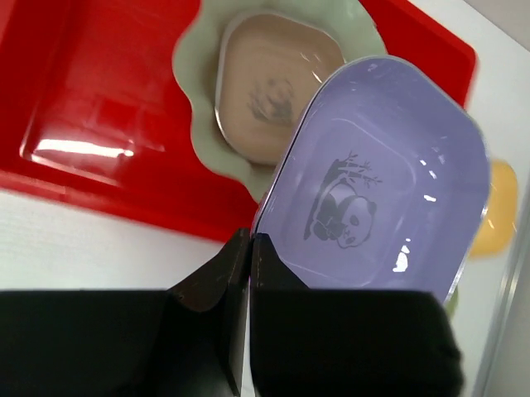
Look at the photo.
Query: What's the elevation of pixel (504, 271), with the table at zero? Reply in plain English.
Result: It's 0.0 cm up.
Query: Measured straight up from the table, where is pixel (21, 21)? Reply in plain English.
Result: Its height is 6.2 cm.
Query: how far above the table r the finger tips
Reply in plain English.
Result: The tips are 20.5 cm up.
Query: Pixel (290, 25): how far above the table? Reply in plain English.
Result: Its height is 3.9 cm.
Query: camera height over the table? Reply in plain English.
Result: The camera is at 34.3 cm.
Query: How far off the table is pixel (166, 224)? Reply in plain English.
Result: Its height is 7.4 cm.
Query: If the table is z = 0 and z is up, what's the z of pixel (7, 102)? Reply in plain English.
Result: Its height is 4.9 cm.
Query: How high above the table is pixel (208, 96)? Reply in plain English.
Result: Its height is 5.3 cm.
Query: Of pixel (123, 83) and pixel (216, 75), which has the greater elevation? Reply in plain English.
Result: It's pixel (216, 75).
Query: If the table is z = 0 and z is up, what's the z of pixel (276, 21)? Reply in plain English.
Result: It's 4.0 cm up.
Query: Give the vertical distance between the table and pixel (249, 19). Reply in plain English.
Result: Its height is 4.4 cm.
